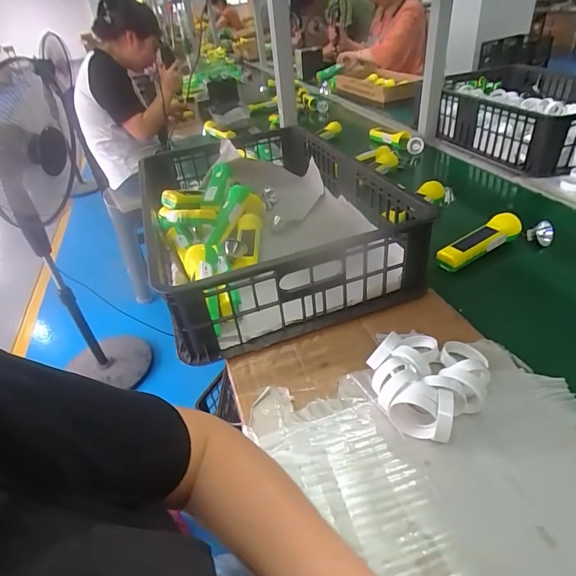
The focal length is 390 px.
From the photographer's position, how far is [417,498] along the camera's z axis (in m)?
0.373

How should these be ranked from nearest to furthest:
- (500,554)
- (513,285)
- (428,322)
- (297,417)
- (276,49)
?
1. (500,554)
2. (297,417)
3. (428,322)
4. (513,285)
5. (276,49)

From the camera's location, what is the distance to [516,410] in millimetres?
438

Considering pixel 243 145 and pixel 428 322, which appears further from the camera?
pixel 243 145

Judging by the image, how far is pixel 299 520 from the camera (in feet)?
0.937

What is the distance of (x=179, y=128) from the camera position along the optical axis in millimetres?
1593

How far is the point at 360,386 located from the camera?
48.4cm

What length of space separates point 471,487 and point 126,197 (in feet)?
5.757

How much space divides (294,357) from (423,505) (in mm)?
232

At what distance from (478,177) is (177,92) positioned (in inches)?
50.28

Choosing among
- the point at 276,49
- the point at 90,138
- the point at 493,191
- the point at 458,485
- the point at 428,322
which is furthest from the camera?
the point at 90,138

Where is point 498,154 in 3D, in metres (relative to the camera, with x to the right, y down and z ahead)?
(0.547, -0.347, 1.026)

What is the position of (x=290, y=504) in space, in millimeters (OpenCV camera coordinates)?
(2, 163, 297)

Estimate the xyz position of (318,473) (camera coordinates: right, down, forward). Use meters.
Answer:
(0.030, 0.186, 0.395)

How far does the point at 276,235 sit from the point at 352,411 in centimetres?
46.2

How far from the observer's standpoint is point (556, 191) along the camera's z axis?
872mm

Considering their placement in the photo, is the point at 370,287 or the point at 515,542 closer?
the point at 515,542

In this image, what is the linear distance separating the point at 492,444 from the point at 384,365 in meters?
0.133

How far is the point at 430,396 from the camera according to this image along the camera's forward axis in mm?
402

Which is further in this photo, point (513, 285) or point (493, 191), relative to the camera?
point (493, 191)

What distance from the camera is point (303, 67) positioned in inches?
78.45

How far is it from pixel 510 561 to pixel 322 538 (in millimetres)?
172

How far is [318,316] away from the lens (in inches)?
22.80
